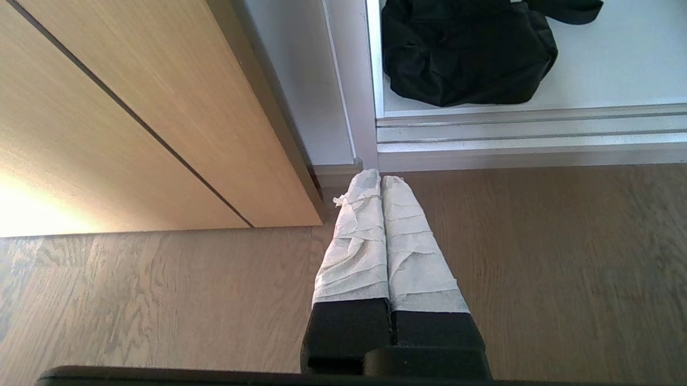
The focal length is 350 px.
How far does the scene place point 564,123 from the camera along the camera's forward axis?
71.9 cm

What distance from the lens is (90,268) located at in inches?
31.30

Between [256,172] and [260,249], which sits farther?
[260,249]

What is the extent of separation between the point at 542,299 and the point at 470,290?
13.1 cm

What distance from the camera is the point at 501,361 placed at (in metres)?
0.617

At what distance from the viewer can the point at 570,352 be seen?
0.610 m

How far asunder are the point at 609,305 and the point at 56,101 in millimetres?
899

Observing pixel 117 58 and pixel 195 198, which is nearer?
pixel 117 58

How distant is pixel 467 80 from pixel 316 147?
1.074ft

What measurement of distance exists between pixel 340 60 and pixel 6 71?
1.227 ft

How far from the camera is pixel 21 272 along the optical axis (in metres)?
0.814

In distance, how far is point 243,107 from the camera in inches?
15.56

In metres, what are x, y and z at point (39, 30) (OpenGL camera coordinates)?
(-0.268, 0.147, -0.303)

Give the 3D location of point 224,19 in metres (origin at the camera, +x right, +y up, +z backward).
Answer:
(-0.107, 0.159, -0.306)

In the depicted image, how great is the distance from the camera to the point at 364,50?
0.485m

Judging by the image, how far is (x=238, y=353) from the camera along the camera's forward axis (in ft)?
2.229

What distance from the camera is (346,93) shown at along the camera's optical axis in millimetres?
566

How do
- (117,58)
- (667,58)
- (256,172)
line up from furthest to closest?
(667,58), (256,172), (117,58)

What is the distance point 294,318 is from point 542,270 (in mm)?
494

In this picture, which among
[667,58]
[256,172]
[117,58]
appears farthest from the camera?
[667,58]

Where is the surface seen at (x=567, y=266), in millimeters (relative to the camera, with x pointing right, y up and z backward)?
(430, -133, -670)

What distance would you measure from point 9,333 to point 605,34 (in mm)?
1491
